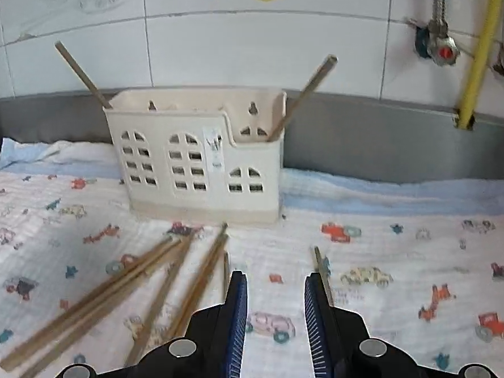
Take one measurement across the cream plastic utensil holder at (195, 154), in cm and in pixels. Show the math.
Actual size ≈ 15.4 cm
Edge pixels: (192, 222), (195, 88)
Size in pixels = sqrt((195 - 192)^2 + (222 - 88)^2) = 134 px
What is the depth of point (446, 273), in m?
0.33
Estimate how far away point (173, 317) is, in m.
0.29
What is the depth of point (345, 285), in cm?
32.5
